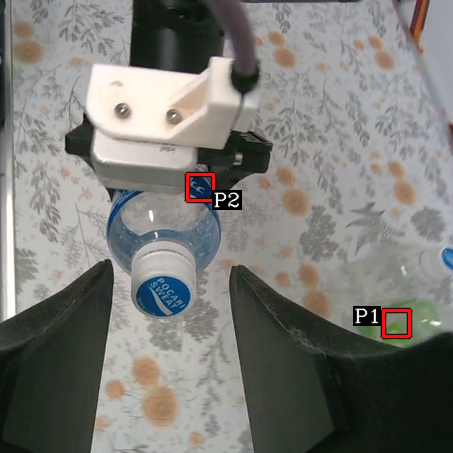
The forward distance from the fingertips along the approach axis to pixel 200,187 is 6.6 cm.
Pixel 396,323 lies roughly 36.6 cm from the fingertips.
